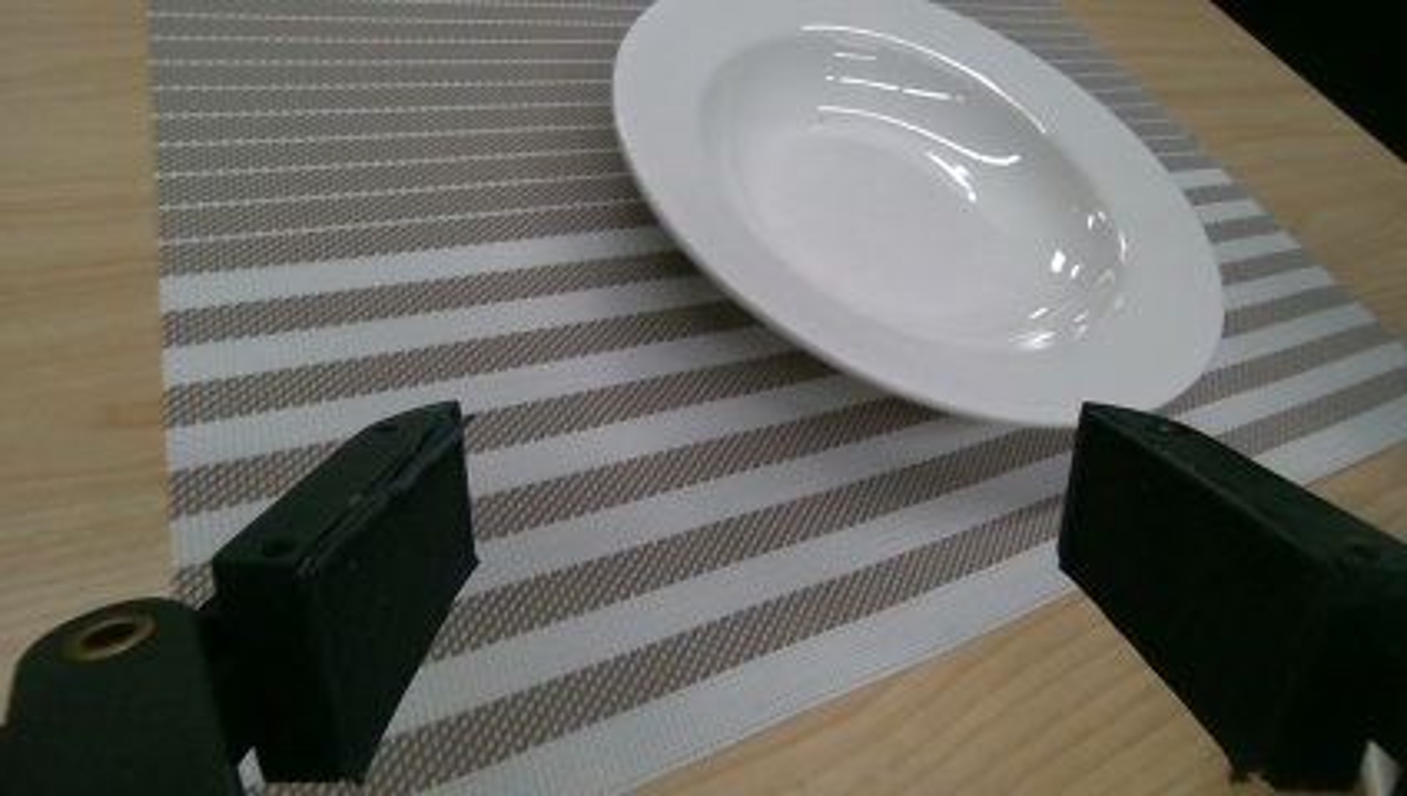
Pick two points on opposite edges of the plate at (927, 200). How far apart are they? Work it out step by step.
Real span ≈ 20.0 cm
Edges: (619, 50), (1212, 347)
Span in the image = √((1212 − 619)² + (347 − 50)²) = 663 px
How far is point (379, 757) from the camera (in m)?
0.136
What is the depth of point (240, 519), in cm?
15.2
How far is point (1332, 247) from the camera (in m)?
0.351
